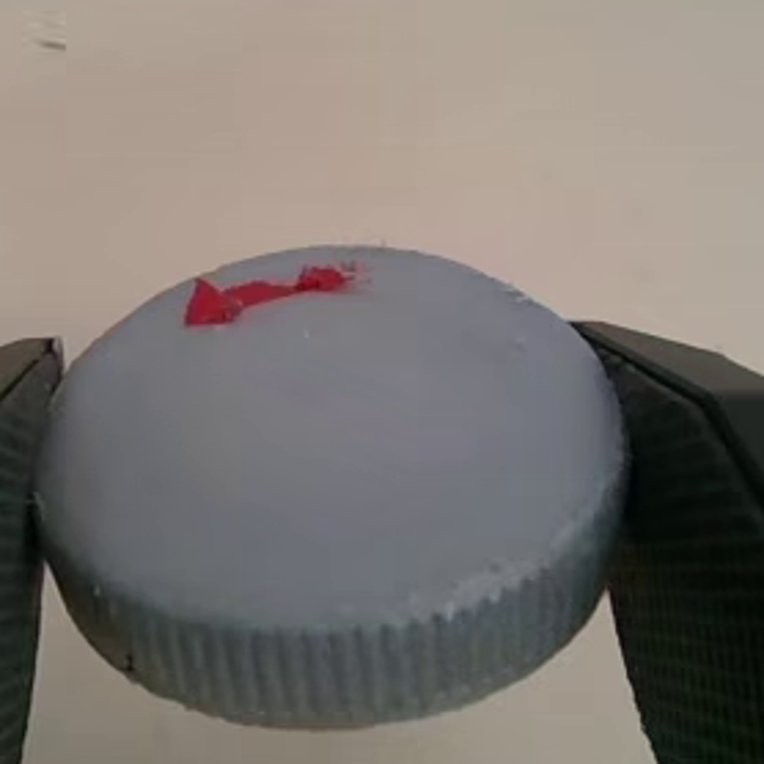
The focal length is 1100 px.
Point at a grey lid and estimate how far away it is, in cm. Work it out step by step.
Location: (325, 468)
Opposite edges: (39, 486), (622, 486)
Span in pixels = 622 - 39 = 583 px
Actual span ~ 4.3 cm
Distance = focal length * actual span / span in pixels = 1100 * 4.3 / 583 = 8.1 cm
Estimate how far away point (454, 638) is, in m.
0.069
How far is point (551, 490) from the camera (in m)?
0.076
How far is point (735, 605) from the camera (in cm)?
6.8
